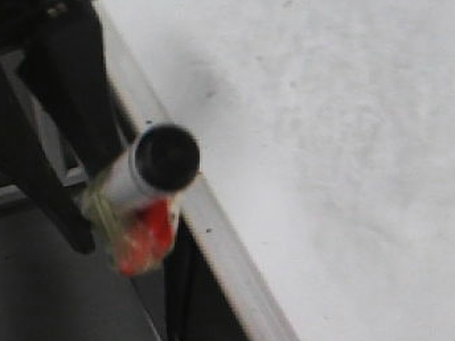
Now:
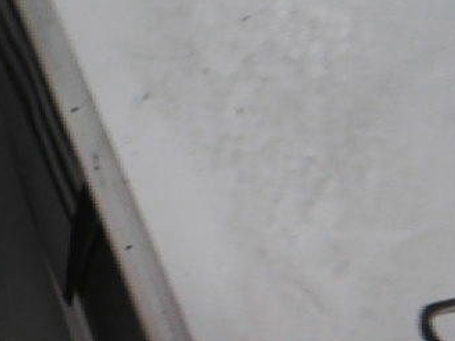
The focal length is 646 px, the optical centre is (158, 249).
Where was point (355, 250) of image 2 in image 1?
[417, 180]
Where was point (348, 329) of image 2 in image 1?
[422, 255]
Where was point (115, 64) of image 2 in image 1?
[178, 74]
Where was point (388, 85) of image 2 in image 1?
[426, 24]
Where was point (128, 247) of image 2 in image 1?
[209, 230]
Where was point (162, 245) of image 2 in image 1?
[235, 220]
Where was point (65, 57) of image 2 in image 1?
[135, 80]
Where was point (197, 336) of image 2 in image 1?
[278, 296]
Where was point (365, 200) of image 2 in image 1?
[421, 131]
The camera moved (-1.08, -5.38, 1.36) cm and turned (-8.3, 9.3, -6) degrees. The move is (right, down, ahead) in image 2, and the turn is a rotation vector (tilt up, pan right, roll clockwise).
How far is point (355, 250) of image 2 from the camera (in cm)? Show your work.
Same point in image 1: (417, 180)
Lens distortion: small
Corrected for the turn = (417, 180) rotated by (8.3, -9.3, 6) degrees = (317, 111)
Disparity in y = 111 - 250 = -139 px
Pixels from centre = 111 - 249 = -138 px
Depth = (focal length × move down - pixels from centre × move ahead) / disparity = (646 × (-5.38) - (-138) × 1.36) / (-139) = (-3475.48 - (-187.68)) / (-139) = -3287.8 / (-139) = 23.7 cm
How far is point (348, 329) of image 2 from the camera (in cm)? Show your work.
Same point in image 1: (422, 255)
Lens distortion: small
Corrected for the turn = (422, 255) rotated by (8.3, -9.3, 6) degrees = (310, 184)
Disparity in y = 184 - 329 = -145 px
Pixels from centre = 184 - 249 = -65 px
Depth = (focal length × move down - pixels from centre × move ahead) / disparity = (646 × (-5.38) - (-65) × 1.36) / (-145) = (-3475.48 - (-88.4)) / (-145) = -3387.08 / (-145) = 23.4 cm
